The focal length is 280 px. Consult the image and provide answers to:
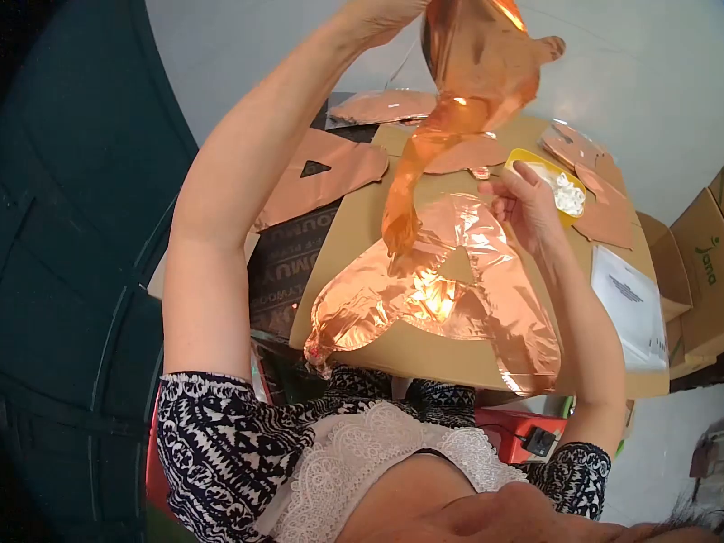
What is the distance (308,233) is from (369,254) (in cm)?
13.0

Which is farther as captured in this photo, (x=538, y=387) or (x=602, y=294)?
(x=602, y=294)

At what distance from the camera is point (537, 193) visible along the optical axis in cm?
28.0

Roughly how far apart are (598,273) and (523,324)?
0.730 ft

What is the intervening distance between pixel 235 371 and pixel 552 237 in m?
0.35

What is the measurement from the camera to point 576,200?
0.43 meters

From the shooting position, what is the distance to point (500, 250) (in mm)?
448

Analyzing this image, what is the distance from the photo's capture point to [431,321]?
40.2cm

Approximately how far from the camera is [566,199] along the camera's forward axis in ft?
1.41

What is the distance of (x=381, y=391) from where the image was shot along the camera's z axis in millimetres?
594

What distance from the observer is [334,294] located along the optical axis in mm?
436

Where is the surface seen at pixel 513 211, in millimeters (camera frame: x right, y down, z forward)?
(205, -83, 331)

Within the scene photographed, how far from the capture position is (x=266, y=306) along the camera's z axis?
0.45 m

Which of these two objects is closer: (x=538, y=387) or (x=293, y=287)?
(x=538, y=387)

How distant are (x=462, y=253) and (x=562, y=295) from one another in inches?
8.17

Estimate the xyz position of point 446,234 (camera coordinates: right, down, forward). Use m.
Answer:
(0.150, -0.067, 0.474)

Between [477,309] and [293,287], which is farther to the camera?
[293,287]

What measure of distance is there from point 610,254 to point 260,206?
25.23 inches

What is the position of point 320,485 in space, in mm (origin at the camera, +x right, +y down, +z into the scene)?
(-35, 152, 154)

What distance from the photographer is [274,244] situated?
50.3cm

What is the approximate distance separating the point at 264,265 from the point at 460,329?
0.35 metres
